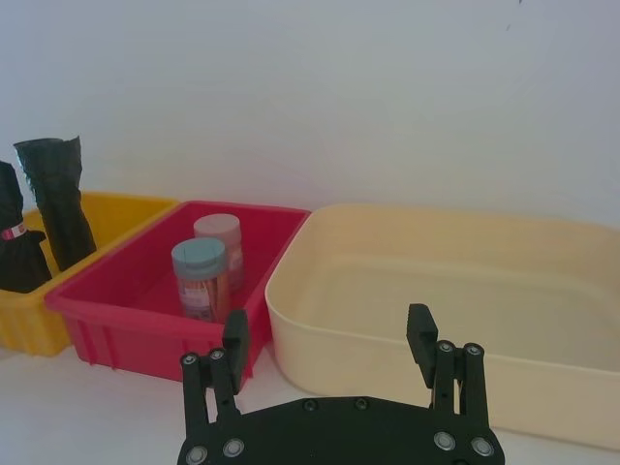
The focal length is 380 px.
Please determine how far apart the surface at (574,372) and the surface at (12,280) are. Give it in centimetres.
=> about 45.9 centimetres
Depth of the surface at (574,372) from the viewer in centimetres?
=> about 22.8 centimetres
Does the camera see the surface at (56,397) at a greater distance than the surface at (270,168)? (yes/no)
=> no
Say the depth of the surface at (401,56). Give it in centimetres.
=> about 43.4 centimetres
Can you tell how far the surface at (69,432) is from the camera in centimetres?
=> about 27.8 centimetres
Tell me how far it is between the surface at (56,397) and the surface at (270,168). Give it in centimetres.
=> about 34.6 centimetres
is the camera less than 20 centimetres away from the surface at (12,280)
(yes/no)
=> no
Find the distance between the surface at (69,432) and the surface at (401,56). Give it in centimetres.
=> about 47.4 centimetres
